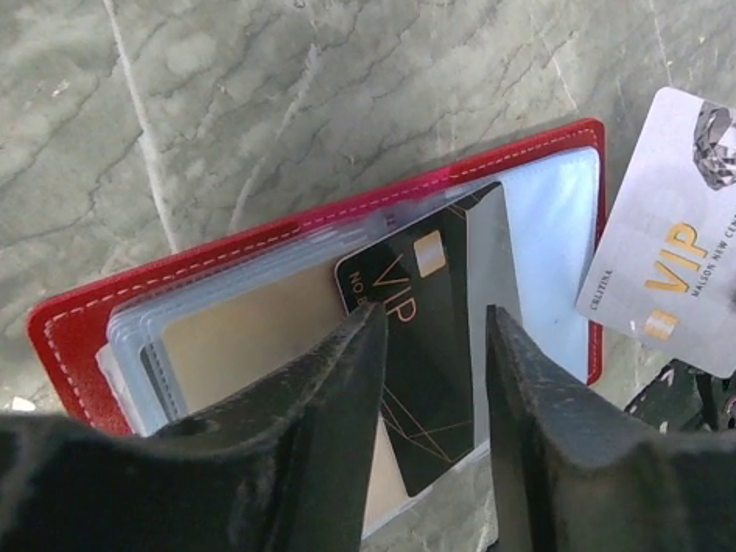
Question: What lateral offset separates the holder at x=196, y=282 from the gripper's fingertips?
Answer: 5.9 centimetres to the left

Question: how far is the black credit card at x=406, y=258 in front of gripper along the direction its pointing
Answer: 1.5 centimetres

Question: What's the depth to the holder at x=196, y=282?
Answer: 13.4 centimetres

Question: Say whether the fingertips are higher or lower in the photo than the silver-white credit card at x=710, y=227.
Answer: lower

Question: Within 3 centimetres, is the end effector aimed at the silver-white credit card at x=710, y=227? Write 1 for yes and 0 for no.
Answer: 0

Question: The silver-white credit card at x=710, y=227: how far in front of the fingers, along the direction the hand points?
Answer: 3.2 centimetres

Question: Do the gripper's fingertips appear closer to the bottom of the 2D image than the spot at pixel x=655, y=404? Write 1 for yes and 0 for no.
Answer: 0

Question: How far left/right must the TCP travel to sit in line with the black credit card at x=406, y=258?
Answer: 1.5 centimetres to the left

